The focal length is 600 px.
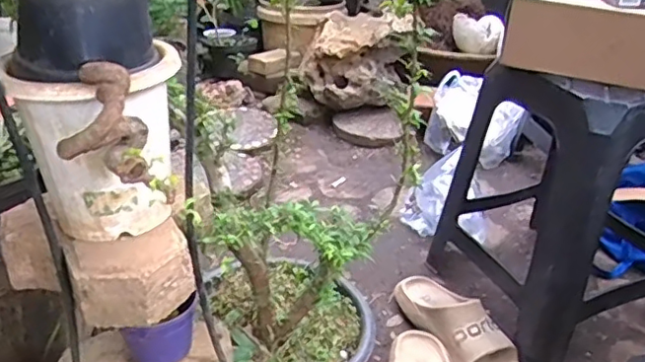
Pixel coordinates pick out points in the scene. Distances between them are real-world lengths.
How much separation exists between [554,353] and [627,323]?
0.745 feet

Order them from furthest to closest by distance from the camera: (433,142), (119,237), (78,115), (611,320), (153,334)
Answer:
(433,142)
(611,320)
(153,334)
(119,237)
(78,115)

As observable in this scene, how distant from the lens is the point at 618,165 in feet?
2.916

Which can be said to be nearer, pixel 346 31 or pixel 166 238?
pixel 166 238

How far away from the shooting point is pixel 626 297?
0.990 metres

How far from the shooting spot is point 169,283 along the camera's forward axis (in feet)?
1.802

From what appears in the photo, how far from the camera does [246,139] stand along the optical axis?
1667 millimetres

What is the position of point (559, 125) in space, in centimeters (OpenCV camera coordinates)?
(34.2, -8.0, 85.4)

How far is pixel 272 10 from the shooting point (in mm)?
2306

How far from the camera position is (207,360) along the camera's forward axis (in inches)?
28.07

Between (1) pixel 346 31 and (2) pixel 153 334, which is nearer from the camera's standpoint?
(2) pixel 153 334

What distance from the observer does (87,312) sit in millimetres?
539

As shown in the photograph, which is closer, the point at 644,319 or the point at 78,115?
the point at 78,115

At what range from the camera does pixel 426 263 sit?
1.245 metres

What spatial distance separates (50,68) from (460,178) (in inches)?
33.82

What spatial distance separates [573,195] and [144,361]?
2.072 ft

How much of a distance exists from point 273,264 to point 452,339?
315mm

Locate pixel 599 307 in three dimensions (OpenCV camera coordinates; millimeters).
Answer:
(456, 208, 970)

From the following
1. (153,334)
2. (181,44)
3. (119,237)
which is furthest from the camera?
(181,44)

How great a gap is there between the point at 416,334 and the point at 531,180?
804mm

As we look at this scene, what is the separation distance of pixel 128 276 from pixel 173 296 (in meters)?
0.056

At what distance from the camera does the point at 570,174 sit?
852 mm

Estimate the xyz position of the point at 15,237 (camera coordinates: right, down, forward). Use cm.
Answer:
(-28.8, 5.3, 57.2)
